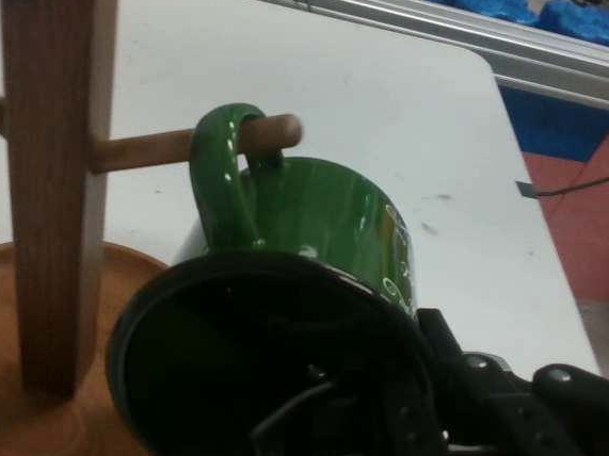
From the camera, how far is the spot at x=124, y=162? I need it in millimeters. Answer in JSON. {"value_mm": 187}
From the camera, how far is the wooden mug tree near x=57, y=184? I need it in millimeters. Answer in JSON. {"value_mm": 184}
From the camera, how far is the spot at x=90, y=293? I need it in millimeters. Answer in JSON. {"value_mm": 235}
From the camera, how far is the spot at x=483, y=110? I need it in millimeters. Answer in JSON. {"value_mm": 556}
